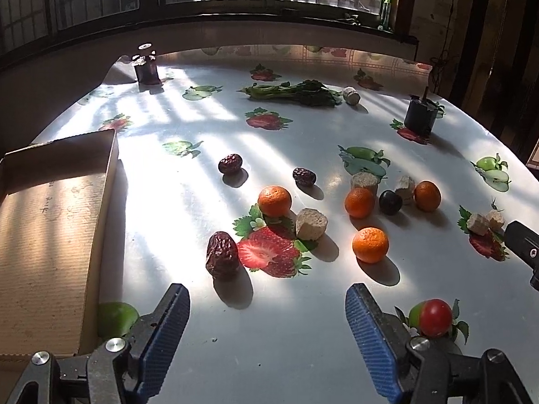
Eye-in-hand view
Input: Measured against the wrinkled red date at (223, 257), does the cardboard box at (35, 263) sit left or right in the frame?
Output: left
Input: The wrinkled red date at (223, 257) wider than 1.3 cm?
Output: yes
